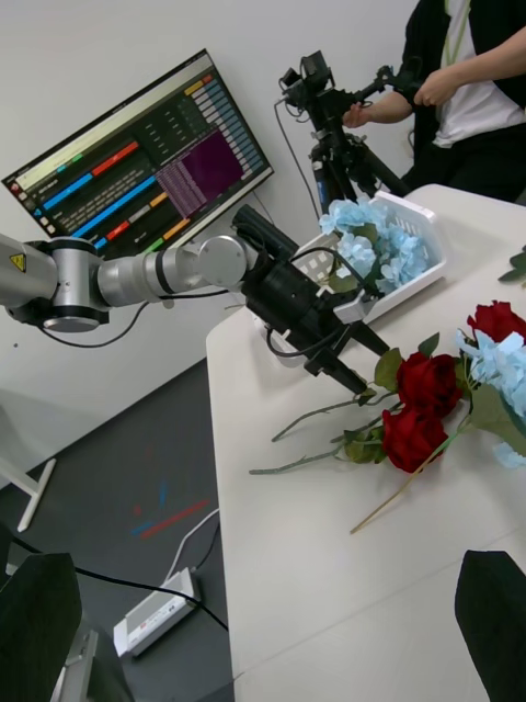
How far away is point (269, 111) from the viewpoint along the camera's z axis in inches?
87.79

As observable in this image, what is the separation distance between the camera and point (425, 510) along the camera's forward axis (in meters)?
0.481

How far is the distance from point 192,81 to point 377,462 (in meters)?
2.063

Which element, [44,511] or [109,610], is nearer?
[109,610]

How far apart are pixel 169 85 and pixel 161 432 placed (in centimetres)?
177.8

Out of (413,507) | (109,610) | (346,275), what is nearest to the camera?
(413,507)

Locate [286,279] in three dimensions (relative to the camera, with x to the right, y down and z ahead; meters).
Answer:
(0.038, -0.096, 0.566)

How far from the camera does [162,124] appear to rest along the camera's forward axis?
1.948m

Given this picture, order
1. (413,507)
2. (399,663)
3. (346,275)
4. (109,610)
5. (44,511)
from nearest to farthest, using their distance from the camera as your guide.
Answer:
(399,663)
(413,507)
(346,275)
(109,610)
(44,511)

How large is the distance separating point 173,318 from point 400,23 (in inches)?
77.80

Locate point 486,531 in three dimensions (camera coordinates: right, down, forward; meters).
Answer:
(0.229, 0.180, 0.428)

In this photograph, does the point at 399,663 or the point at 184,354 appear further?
the point at 184,354

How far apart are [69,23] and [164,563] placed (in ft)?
7.748

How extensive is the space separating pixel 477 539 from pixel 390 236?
572 millimetres

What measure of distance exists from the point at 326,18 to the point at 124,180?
1.271 meters

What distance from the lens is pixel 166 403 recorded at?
8.972 ft

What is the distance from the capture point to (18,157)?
210.2cm

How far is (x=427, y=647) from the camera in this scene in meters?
0.386

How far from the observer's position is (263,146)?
230.6 cm

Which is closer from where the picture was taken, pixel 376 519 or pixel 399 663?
pixel 399 663

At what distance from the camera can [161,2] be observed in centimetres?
192.2

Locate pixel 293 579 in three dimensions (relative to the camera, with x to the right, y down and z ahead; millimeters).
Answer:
(43, 271, 512)

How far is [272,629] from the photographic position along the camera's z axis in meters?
0.482
